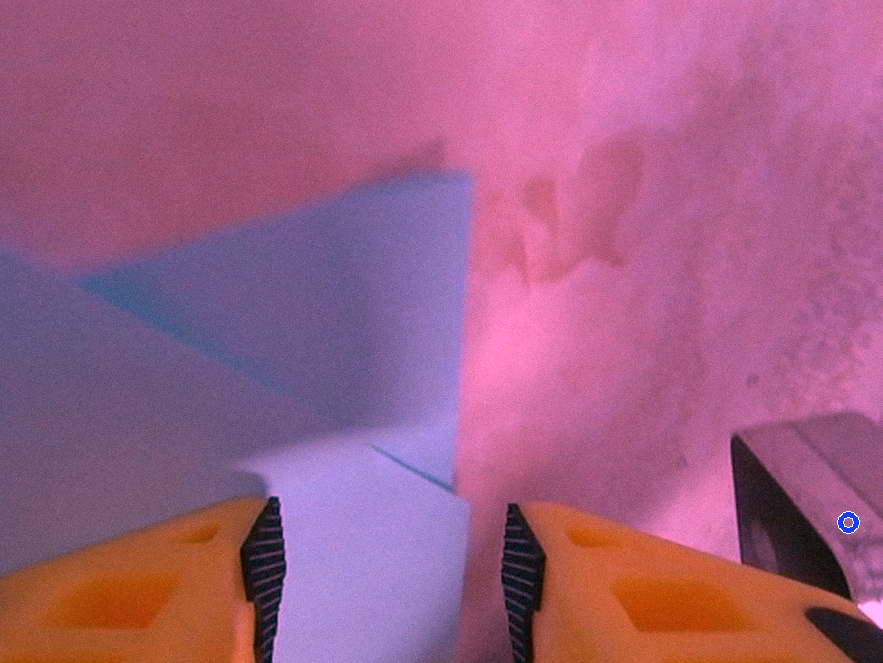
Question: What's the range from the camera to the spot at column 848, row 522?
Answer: 4 inches

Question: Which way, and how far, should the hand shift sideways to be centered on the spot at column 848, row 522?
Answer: 3 inches right

